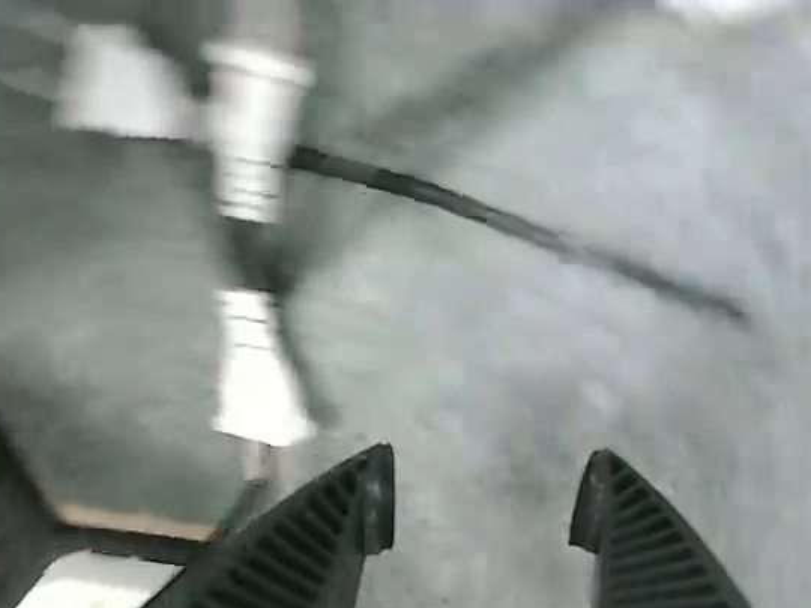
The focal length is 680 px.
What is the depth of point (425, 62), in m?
0.172
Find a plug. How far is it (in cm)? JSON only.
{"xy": [260, 385], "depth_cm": 19.6}
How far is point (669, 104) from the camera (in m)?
0.181
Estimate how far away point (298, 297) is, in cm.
18.8
